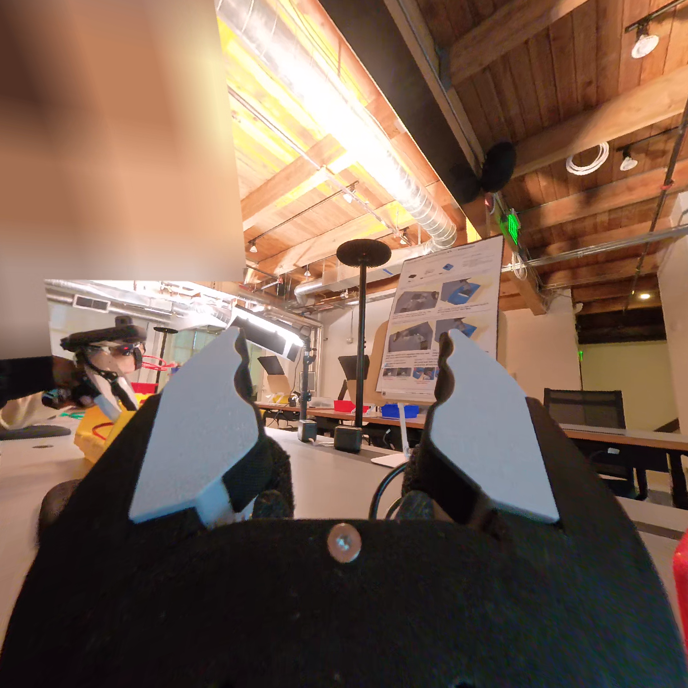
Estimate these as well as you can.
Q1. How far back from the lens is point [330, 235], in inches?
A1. 179.1 in

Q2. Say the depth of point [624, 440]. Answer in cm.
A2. 128.5 cm

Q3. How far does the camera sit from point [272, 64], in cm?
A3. 160.6 cm

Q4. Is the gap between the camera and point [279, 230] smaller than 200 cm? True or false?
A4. false

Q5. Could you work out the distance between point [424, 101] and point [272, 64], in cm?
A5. 94.9 cm

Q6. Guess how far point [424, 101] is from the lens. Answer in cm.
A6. 186.5 cm

